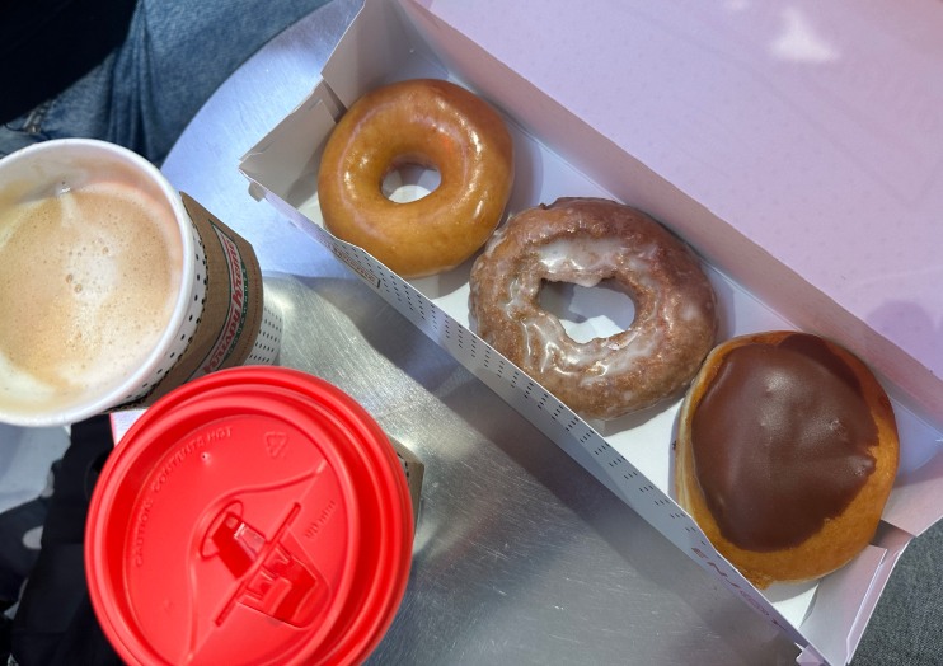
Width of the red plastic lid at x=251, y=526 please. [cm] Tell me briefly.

The width across the red plastic lid at x=251, y=526 works out to 9.2cm.

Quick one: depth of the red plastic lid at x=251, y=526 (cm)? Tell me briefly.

The red plastic lid at x=251, y=526 lies at roughly 30.2cm from the camera.

